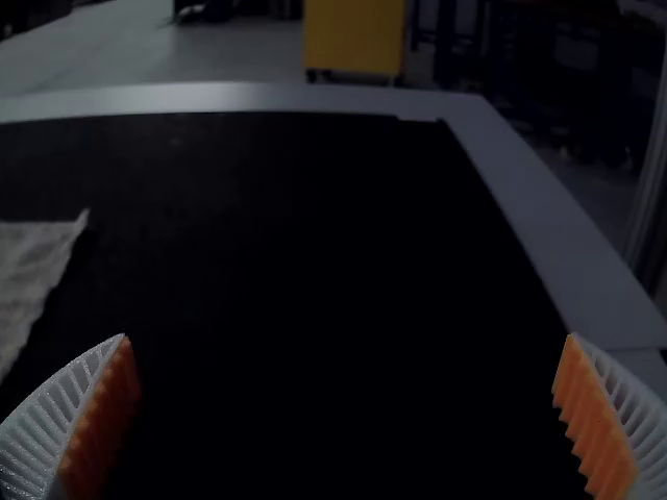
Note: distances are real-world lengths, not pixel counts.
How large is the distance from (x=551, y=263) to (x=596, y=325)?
108 millimetres

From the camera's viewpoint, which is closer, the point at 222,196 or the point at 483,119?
the point at 222,196

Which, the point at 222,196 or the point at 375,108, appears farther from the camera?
the point at 375,108

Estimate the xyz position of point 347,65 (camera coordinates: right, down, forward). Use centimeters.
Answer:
(4.5, -143.2, 395.4)

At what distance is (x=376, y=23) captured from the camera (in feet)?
12.271

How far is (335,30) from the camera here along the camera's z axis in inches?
150.61

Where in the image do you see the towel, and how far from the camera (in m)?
[31,271], 0.463 m

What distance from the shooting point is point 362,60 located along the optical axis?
3915 mm

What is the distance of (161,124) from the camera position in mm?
846

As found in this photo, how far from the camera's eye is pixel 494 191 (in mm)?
702

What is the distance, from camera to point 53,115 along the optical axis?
0.935 meters

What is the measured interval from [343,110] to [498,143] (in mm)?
272

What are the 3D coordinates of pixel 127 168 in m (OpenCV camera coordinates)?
(-0.274, -0.121, 0.685)

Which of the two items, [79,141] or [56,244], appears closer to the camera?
[56,244]

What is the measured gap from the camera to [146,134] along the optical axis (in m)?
0.803

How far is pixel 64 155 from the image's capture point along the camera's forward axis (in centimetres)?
72.1

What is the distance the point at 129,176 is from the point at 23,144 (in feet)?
0.929

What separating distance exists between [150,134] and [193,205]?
268 millimetres
